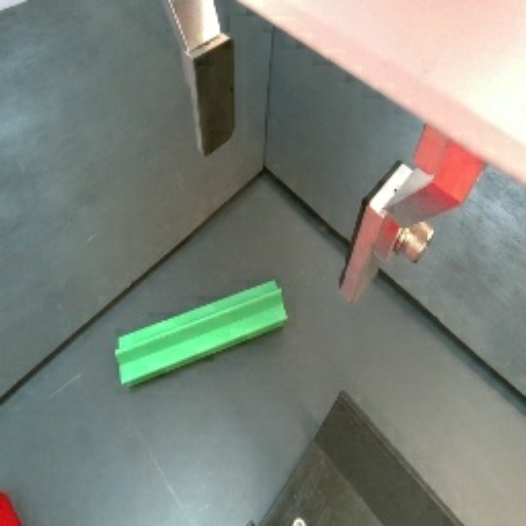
the stubby green block @ 171,344 length estimate	15.0 cm
the stubby green block @ 171,344 range from camera	28.2 cm
